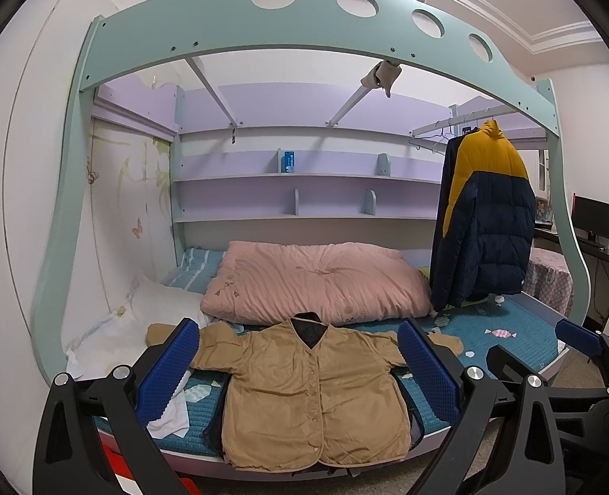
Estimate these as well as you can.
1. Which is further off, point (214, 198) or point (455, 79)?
point (214, 198)
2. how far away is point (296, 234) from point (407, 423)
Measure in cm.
~119.0 cm
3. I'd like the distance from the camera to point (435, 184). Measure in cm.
~145.0 cm
